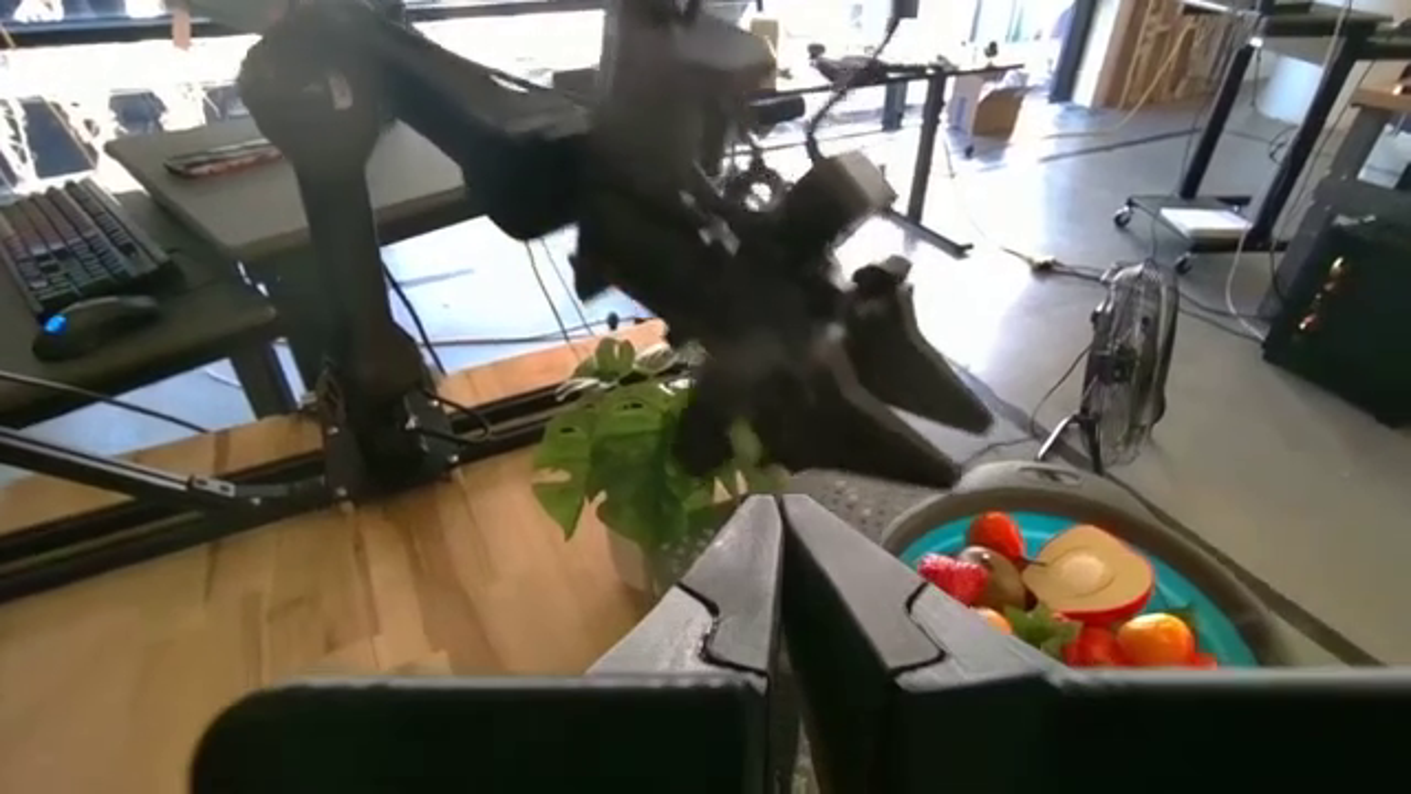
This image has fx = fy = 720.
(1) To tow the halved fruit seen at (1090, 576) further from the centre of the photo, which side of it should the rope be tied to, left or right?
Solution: Right.
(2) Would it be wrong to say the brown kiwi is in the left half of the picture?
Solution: Yes.
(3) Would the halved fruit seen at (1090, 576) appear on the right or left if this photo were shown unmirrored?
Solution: Right.
